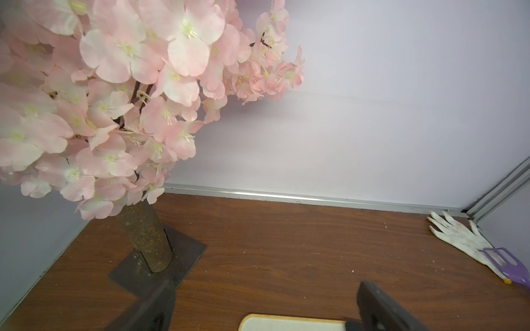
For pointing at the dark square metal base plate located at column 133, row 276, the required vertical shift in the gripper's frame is down.
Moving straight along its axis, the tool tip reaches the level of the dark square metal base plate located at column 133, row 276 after 0.182 m.
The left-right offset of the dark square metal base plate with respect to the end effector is 0.262 m left.
